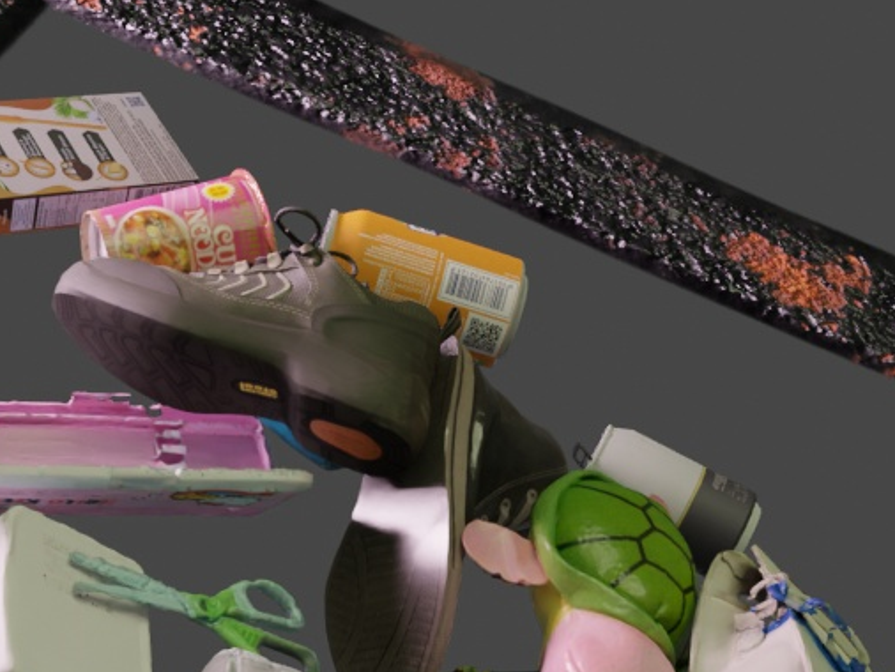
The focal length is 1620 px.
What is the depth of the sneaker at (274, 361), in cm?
94.3
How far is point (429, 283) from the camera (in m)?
1.086
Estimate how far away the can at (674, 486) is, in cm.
107.0
